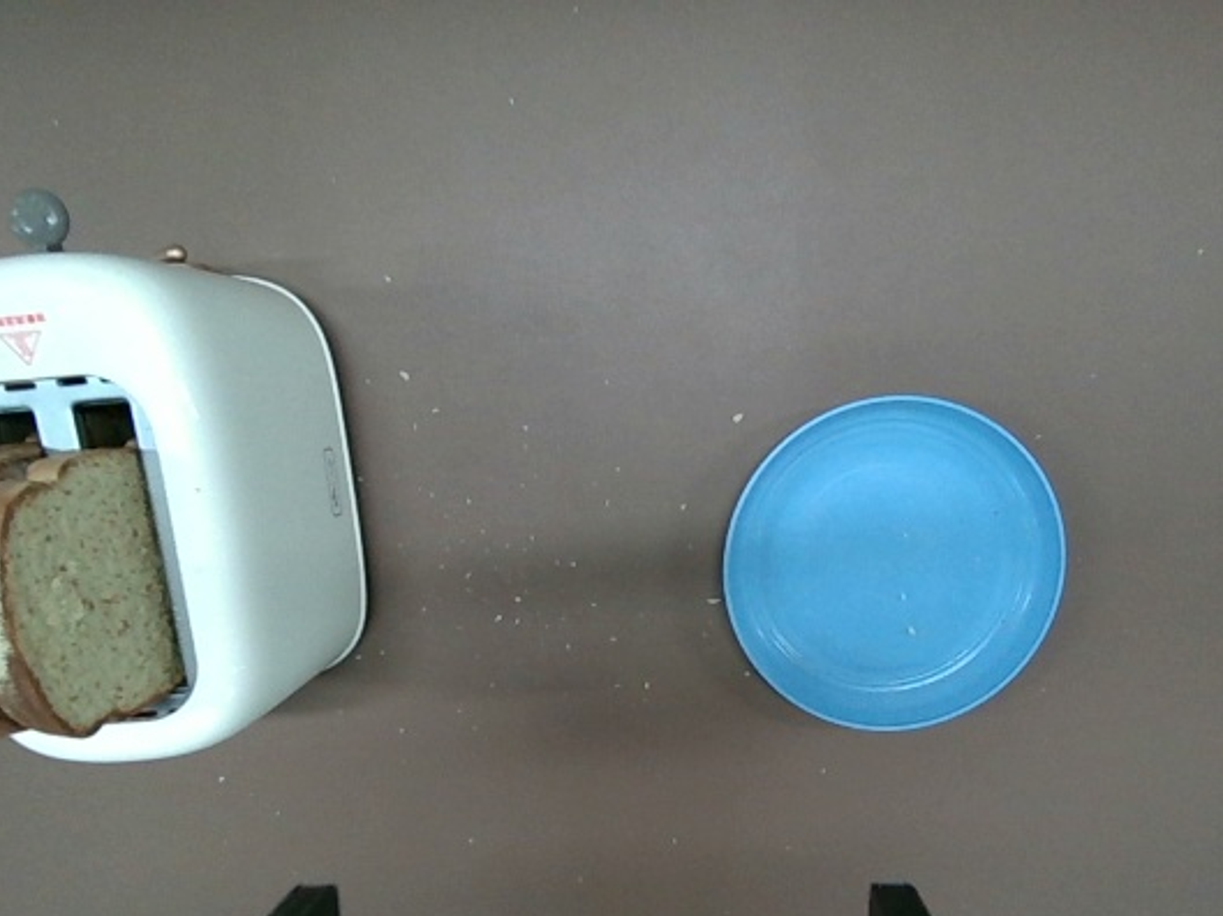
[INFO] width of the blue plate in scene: 20 cm
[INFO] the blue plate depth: 54 cm
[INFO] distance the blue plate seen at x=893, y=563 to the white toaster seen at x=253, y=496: 35 cm
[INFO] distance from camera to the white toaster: 40 cm
